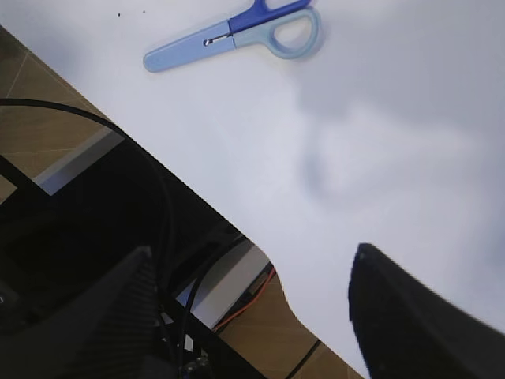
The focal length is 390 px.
[request] Does the blue scissors at [237, 35] lie closer than 0.4 m to the tips of the claw? Answer yes or no.
[reply] yes
